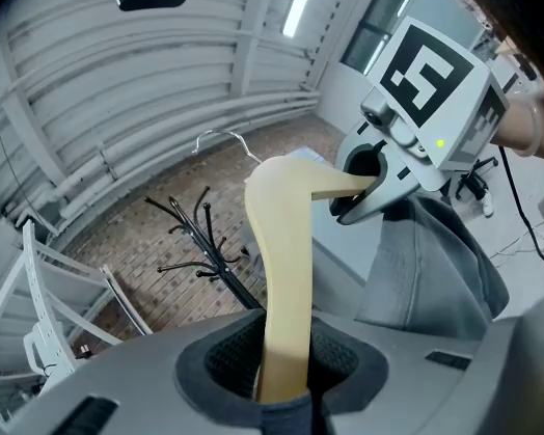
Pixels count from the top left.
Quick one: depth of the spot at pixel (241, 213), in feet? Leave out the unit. 4.1
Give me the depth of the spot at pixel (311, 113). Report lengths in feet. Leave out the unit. 9.8
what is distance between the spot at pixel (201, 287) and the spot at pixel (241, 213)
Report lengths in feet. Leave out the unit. 2.1
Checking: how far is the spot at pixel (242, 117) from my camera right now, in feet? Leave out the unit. 5.4
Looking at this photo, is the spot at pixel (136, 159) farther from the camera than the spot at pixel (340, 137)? no
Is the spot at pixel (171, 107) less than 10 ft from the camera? yes
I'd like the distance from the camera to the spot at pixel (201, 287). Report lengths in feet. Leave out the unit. 2.9
